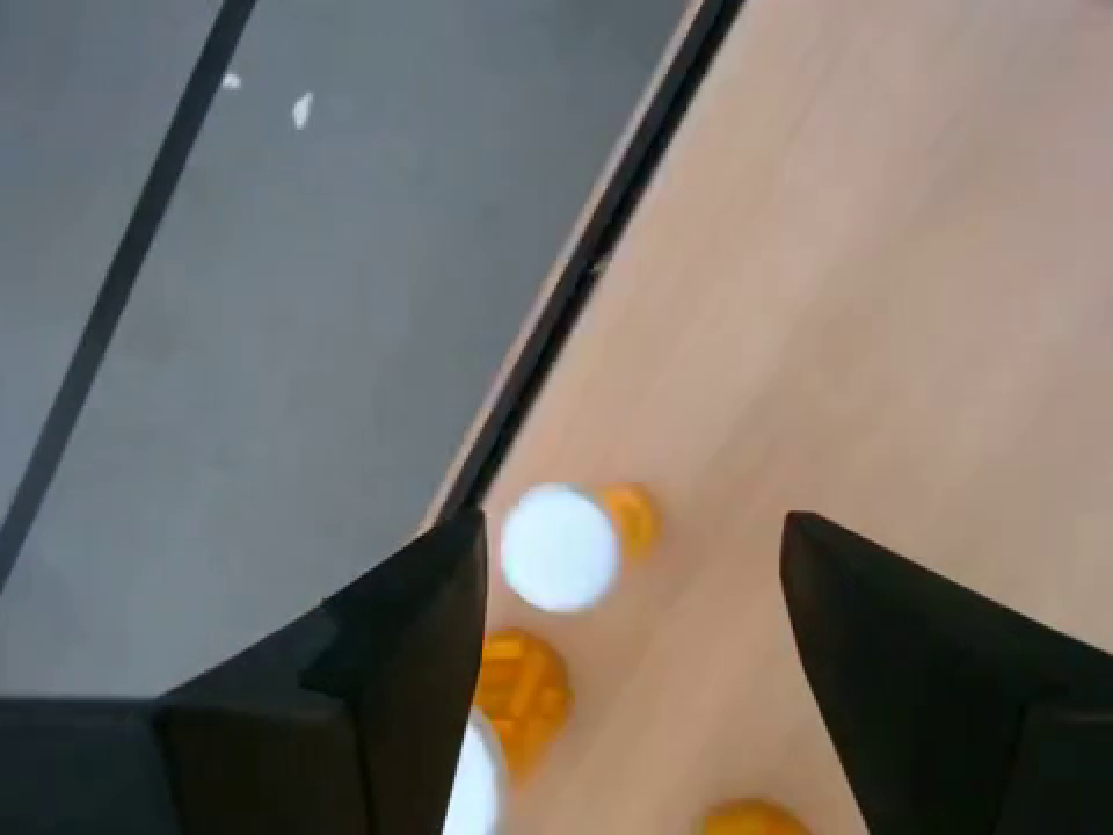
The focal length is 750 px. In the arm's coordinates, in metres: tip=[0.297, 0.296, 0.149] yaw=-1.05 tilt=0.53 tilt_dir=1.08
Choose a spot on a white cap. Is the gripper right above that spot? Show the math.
White cap: at (559, 536)
Spot straight below the gripper: (712, 528)
Offset right in the picture: about -0.024 m
Offset up in the picture: about 0.000 m
Picture right, in the arm's axes = (cos(yaw), sin(yaw)) = (cos(-1.05), sin(-1.05)) = (0.498, -0.867)
Picture up, in the arm's axes = (-sin(yaw), cos(yaw)) = (0.867, 0.498)
Move = offset right * picture right + offset up * picture up = -0.024 * (0.498, -0.867) + 0.000 * (0.867, 0.498) = (-0.012, 0.021) m
New position = tip + move = (0.297, 0.296) + (-0.012, 0.021) = (0.285, 0.317) m
Distance to move = sqrt((-0.012)^2 + 0.021^2) = 0.024 m
Lined up (within 0.02 m)? 0.024 >= 0.02, so no
